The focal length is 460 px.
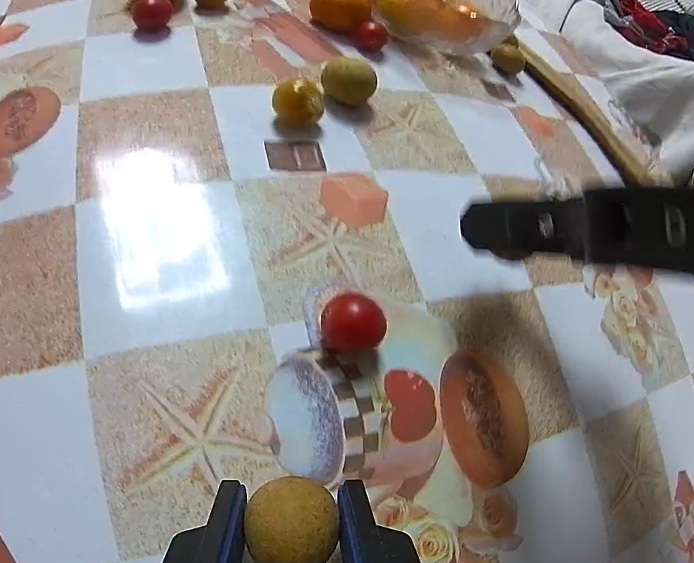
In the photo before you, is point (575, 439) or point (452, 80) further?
point (452, 80)

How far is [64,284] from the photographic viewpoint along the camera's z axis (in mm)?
140

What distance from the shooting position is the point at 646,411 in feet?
0.652

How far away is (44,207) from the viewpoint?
15.1 cm

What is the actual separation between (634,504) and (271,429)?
179mm

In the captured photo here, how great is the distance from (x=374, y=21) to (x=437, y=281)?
188 millimetres

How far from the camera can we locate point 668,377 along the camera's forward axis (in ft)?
0.714

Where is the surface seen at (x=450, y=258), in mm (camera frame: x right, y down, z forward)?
(45, -11, 196)

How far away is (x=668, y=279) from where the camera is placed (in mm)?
262

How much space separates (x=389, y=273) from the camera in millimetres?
182

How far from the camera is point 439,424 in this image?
0.517ft

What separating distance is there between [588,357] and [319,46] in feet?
0.738

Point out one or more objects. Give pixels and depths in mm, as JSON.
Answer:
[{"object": "red cherry tomato", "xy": [353, 323], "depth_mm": 148}, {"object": "round tan fruit", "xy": [292, 526], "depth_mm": 94}]

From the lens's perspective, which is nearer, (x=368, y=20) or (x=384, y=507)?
(x=384, y=507)

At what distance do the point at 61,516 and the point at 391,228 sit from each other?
16.5cm

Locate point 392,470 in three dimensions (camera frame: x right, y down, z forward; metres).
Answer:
(0.016, 0.063, 0.144)

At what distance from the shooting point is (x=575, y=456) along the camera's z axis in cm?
17.1

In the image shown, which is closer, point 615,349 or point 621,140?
point 615,349
